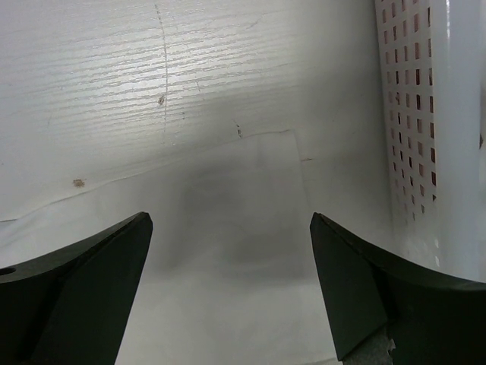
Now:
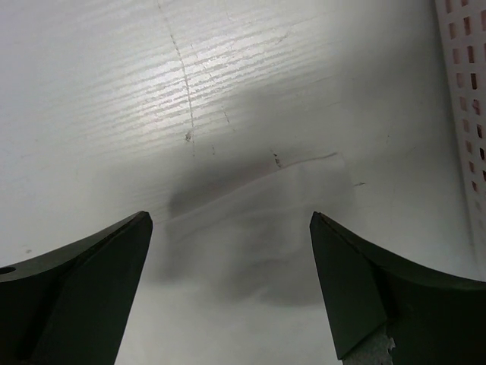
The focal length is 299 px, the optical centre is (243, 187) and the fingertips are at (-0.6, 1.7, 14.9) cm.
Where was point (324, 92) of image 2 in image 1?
[284, 76]
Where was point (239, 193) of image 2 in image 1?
[202, 157]
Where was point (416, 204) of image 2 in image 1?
[351, 180]
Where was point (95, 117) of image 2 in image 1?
[73, 70]
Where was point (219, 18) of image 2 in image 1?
out of view
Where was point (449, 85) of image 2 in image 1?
[382, 81]
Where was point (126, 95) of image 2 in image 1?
[107, 53]
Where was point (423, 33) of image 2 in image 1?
[366, 37]
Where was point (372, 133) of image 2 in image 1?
[320, 116]
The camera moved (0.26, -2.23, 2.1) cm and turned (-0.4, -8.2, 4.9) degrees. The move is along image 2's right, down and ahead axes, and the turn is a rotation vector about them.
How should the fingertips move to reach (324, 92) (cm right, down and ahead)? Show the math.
Same point in image 1: (284, 76)
Lens distortion: small
Without the rotation = (284, 76) rotated by (0.4, 8.2, -4.9) degrees = (319, 65)
Parallax in y = 65 - 92 = -27 px
Pixels from centre = 65 - 187 = -122 px
Depth = (focal length * move down - pixels from centre * move ahead) / parallax = (299 * (-2.23) - (-122) * 2.1) / (-27) = (-666.77 - (-256.2)) / (-27) = -410.57 / (-27) = 15.2 cm
Right of the camera = (x - centre x) * depth / focal length = (324 - 243) * 15.2 / 299 = 4.1 cm
Down from the camera = (y - centre y) * depth / focal length = (92 - 187) * 15.2 / 299 = -4.8 cm
Offset = (right, down, depth) - fingertips = (4.1, -4.8, 15.2) - (-0.6, 1.7, 14.9) = (4.7, -6.5, 0.3) cm
Would the fingertips close on that exact spot? no
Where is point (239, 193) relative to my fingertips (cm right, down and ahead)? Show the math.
Same point in image 1: (202, 157)
Lens distortion: small
Without the rotation = (202, 157) rotated by (0.4, 8.2, -4.9) degrees = (243, 157)
Parallax in y = 157 - 193 = -36 px
Pixels from centre = 157 - 187 = -30 px
Depth = (focal length * move down - pixels from centre * move ahead) / parallax = (299 * (-2.23) - (-30) * 2.1) / (-36) = (-666.77 - (-63)) / (-36) = -603.77 / (-36) = 16.8 cm
Right of the camera = (x - centre x) * depth / focal length = (239 - 243) * 16.8 / 299 = -0.2 cm
Down from the camera = (y - centre y) * depth / focal length = (193 - 187) * 16.8 / 299 = 0.3 cm
Offset = (right, down, depth) - fingertips = (-0.2, 0.3, 16.8) - (-0.6, 1.7, 14.9) = (0.4, -1.4, 1.9) cm
Would the fingertips close on that exact spot? no
